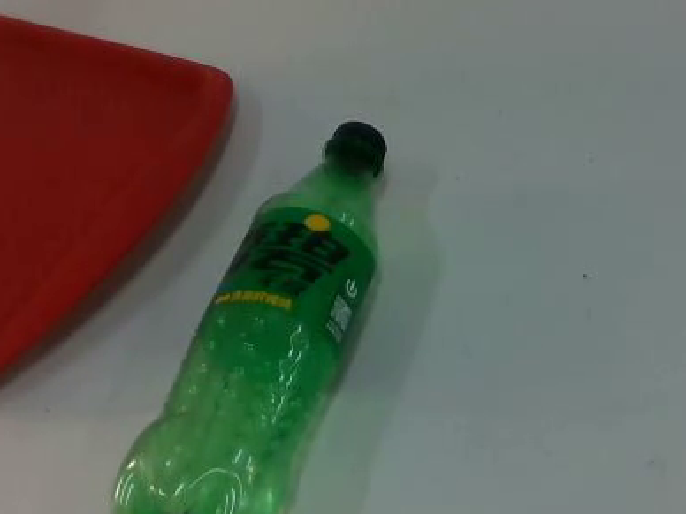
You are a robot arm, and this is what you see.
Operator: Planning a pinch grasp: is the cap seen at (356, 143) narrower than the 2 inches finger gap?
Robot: yes
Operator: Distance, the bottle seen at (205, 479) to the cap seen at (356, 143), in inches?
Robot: 8.3
